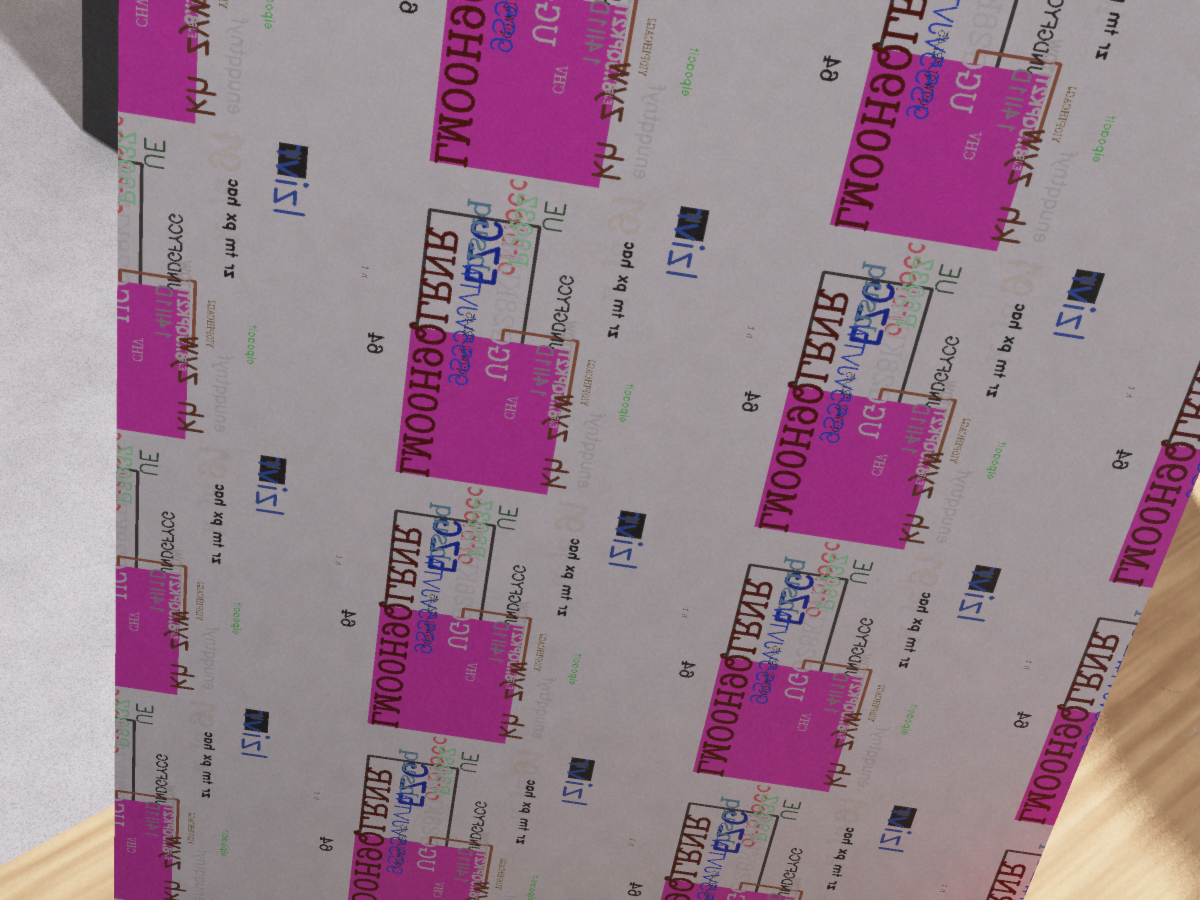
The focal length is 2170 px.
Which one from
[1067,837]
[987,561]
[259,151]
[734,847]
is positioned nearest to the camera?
[259,151]

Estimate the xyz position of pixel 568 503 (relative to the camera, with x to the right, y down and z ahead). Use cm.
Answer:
(-0.6, 1.0, 39.3)

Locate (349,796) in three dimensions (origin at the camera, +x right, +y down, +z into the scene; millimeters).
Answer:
(-51, 71, 446)

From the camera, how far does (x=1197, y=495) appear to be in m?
0.712

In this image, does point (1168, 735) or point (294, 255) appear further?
point (1168, 735)

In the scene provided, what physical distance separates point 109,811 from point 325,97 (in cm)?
26.1

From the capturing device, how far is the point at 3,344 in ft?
6.196

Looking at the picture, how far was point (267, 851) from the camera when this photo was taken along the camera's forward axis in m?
0.458

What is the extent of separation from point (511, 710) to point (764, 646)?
0.053 m

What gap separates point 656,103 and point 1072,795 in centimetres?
32.1

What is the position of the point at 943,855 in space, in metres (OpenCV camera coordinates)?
(0.070, 0.083, 0.445)

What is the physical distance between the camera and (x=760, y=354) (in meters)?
0.370

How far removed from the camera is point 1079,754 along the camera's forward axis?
424 mm

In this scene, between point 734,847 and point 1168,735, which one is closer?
point 734,847

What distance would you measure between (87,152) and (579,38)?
1.888 m

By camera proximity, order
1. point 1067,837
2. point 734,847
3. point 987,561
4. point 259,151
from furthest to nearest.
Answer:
point 1067,837 > point 734,847 > point 987,561 > point 259,151

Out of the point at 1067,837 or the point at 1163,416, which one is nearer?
the point at 1163,416

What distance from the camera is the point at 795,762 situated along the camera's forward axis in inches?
16.96

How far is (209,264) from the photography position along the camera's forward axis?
0.366 m

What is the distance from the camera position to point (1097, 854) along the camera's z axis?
0.582m

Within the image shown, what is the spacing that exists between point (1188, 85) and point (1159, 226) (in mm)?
26

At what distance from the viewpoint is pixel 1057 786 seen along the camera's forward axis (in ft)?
1.411

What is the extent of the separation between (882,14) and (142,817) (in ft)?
0.771
